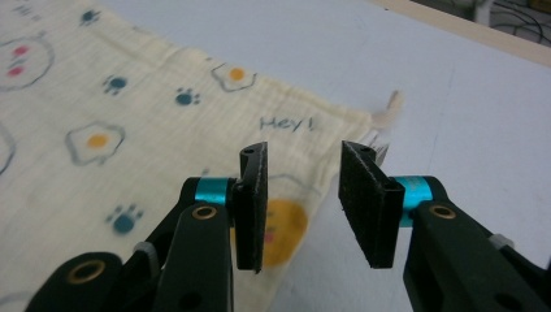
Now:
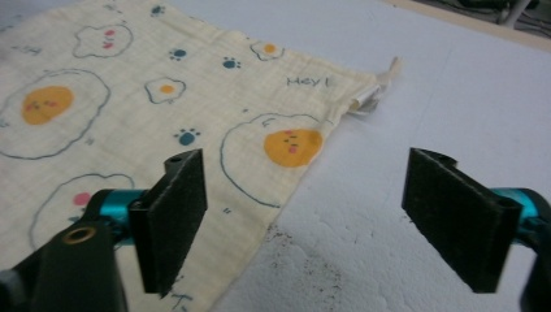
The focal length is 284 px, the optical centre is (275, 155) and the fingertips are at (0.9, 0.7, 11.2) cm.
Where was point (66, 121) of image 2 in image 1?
out of view
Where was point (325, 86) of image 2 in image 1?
[309, 130]
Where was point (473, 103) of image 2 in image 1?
[485, 145]
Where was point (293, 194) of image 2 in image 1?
[271, 305]
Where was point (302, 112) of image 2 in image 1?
[279, 172]
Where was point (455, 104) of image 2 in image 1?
[465, 149]
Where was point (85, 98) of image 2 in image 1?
out of view
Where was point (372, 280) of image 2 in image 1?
out of view
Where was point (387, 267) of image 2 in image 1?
out of view
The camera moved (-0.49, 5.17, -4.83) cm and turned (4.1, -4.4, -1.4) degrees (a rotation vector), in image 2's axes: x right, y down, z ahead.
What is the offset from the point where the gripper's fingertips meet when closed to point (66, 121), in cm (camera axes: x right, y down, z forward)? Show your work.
Match in image 1: out of view, so can't triangulate
Depth: about 19.1 cm
Right of the camera = (x - centre x) * depth / focal length = (66 - 275) * 19.1 / 284 = -14.1 cm
Down from the camera = (y - centre y) * depth / focal length = (121 - 155) * 19.1 / 284 = -2.3 cm
From the fingertips = (right, down, depth) - fingertips = (-14.1, -2.3, 19.1) - (0.9, 0.7, 11.2) = (-15.0, -3.0, 7.9) cm
Between the fingers? no
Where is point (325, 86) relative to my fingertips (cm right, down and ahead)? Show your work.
Match in image 1: (309, 130)
Lens distortion: small
Corrected for the turn = (309, 130) rotated by (-4.1, 4.4, 1.4) degrees = (332, 151)
Parallax in y = 151 - 86 = 65 px
Pixels from centre = 151 - 155 = -4 px
Depth = (focal length * move down - pixels from centre * move ahead) / parallax = (284 * 5.17 - (-4) * (-4.83)) / 65 = (1468.28 - 19.32) / 65 = 1448.96 / 65 = 22.3 cm
Right of the camera = (x - centre x) * depth / focal length = (325 - 275) * 22.3 / 284 = 3.9 cm
Down from the camera = (y - centre y) * depth / focal length = (86 - 155) * 22.3 / 284 = -5.4 cm
From the fingertips = (right, down, depth) - fingertips = (3.9, -5.4, 22.3) - (0.9, 0.7, 11.2) = (3.0, -6.1, 11.1) cm
Between the fingers? no
